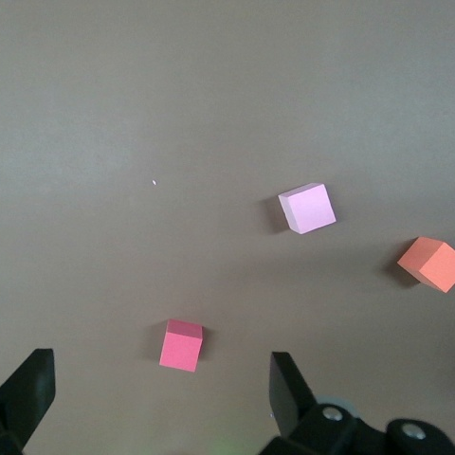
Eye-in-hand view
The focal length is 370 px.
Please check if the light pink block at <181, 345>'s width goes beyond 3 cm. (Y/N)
Y.
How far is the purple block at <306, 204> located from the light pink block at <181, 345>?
Approx. 30.3 cm.
